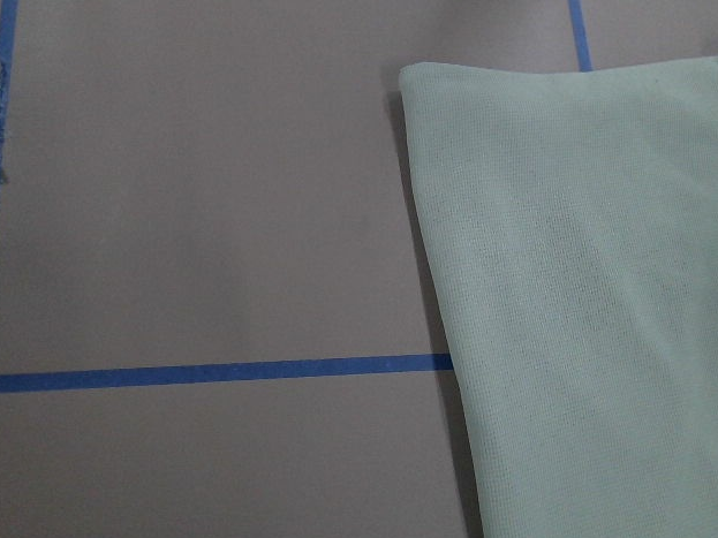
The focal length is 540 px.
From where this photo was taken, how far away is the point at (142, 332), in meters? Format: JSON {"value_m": 0.311}
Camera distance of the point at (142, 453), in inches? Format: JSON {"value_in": 11.7}
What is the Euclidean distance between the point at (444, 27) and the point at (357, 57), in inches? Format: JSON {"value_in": 2.8}
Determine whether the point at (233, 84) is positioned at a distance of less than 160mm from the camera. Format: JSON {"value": false}
